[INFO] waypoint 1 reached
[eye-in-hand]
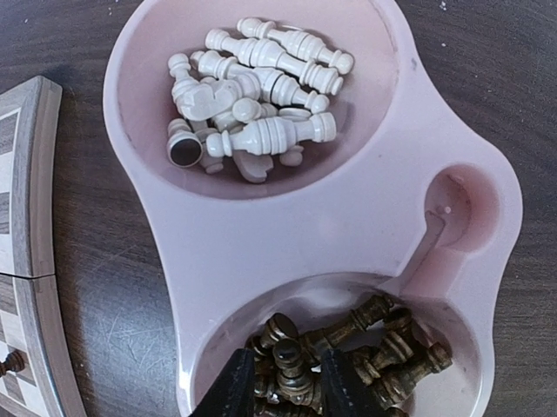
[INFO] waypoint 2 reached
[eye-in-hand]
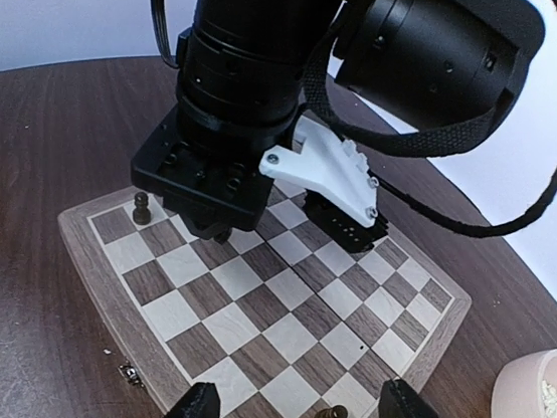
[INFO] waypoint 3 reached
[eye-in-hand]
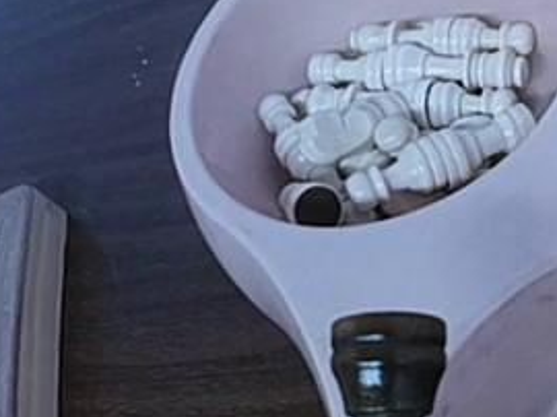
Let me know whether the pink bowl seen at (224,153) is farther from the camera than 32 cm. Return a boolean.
False

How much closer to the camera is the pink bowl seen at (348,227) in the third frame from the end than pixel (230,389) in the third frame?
12.5 cm.

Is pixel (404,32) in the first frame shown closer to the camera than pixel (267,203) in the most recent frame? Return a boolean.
True

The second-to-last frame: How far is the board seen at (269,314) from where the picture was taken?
Approx. 23.9 cm.

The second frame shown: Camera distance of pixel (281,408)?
Approx. 19.1 cm.

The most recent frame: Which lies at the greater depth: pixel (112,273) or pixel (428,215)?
Pixel (112,273).

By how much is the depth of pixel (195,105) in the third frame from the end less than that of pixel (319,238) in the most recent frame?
5.5 cm.

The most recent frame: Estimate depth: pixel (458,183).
Approx. 19.4 cm.

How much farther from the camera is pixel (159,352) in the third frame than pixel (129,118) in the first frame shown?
12.7 cm.

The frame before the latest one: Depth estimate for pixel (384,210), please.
Approx. 41.4 cm.

